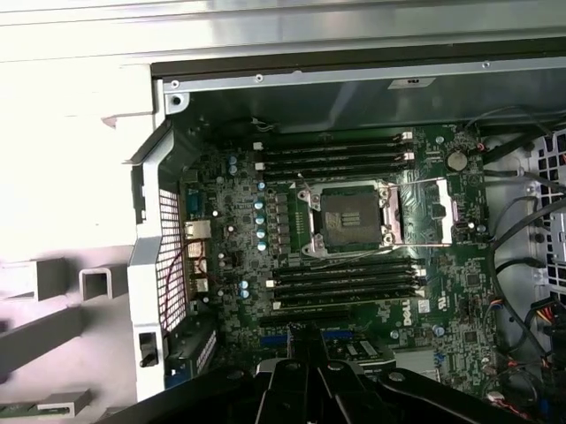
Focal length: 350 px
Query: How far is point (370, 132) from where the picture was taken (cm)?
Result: Around 36 centimetres.
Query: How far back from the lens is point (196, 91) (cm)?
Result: The camera is 21 centimetres from point (196, 91).
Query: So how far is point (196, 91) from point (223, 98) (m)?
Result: Just about 0.04 metres.
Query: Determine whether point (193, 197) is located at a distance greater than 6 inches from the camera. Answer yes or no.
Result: yes
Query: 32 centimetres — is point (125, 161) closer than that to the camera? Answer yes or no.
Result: yes
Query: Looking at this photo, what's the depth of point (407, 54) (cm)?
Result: Its depth is about 21 centimetres.
